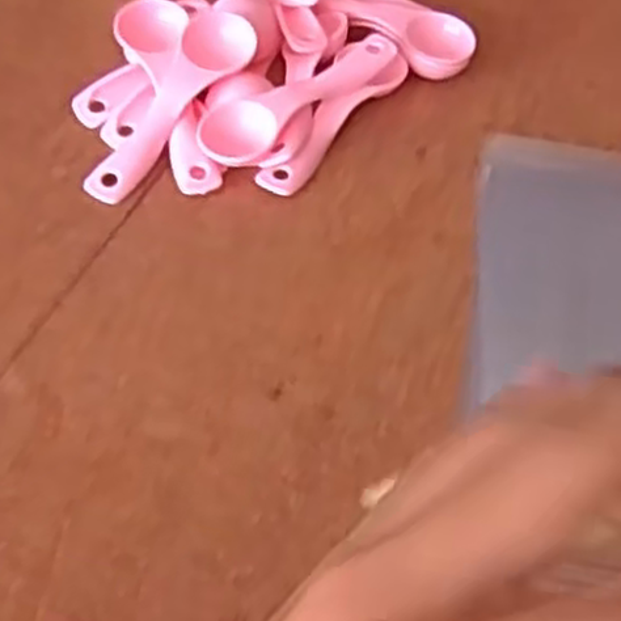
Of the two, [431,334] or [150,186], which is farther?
[150,186]

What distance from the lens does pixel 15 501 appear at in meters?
0.354

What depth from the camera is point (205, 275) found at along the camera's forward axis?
42.4 centimetres

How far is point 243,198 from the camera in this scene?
0.452 meters

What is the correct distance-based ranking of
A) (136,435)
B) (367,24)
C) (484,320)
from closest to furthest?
(136,435) < (484,320) < (367,24)

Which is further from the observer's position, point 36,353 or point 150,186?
point 150,186

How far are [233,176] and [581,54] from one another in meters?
0.213

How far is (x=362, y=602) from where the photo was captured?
0.539 feet

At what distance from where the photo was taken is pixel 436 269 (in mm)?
432

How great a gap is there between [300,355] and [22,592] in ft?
0.440

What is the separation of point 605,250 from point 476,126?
9.9 cm

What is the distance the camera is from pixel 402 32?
513mm

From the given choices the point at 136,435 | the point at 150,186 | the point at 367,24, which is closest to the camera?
the point at 136,435

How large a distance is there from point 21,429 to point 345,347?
127 mm

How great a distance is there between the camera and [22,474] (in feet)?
1.178

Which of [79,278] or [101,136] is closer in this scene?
[79,278]

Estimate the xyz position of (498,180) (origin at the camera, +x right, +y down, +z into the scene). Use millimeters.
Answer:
(88, -61, 466)

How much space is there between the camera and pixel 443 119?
0.498m

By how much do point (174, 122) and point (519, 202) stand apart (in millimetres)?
164

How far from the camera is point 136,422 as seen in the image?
1.238 feet

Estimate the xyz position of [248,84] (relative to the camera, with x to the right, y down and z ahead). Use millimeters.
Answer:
(-29, -107, 472)

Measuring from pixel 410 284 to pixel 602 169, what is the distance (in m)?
0.124

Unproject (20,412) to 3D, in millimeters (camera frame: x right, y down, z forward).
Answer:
(-107, 37, 377)
